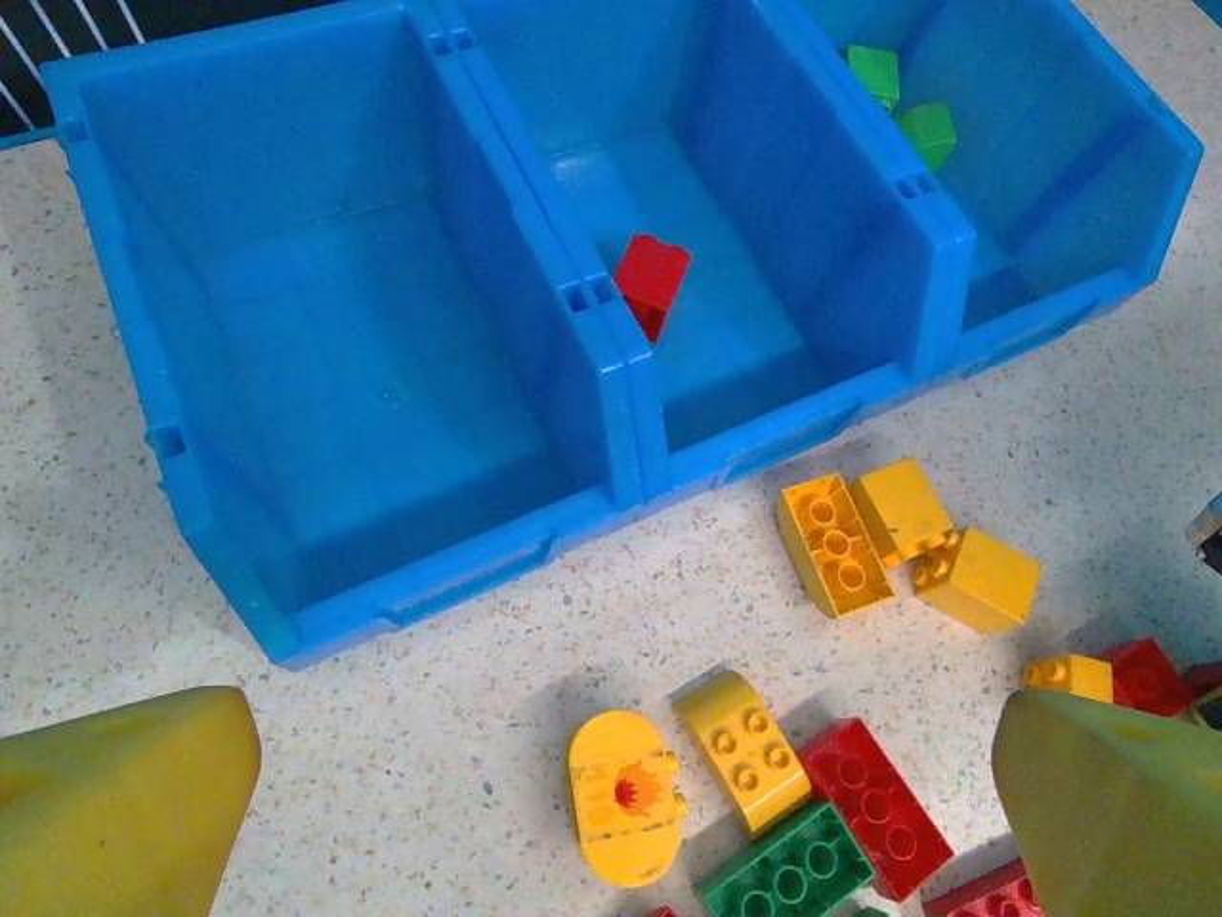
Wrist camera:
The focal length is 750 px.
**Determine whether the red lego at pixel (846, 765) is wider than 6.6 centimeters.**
no

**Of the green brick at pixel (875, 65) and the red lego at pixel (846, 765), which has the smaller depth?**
That's the red lego.

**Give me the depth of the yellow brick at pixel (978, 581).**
33.5 centimeters.

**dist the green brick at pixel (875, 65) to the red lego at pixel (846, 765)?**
Around 39.8 centimeters, point to point.

